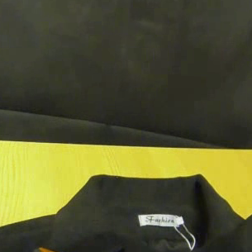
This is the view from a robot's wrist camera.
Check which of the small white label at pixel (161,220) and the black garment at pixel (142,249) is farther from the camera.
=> The small white label.
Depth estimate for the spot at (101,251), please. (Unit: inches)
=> 7.4 in.
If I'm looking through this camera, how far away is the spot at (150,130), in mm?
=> 558 mm.
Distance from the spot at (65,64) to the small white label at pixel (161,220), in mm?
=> 310 mm.
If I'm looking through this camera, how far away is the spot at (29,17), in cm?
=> 36.8 cm.
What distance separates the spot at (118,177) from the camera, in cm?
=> 26.8 cm.
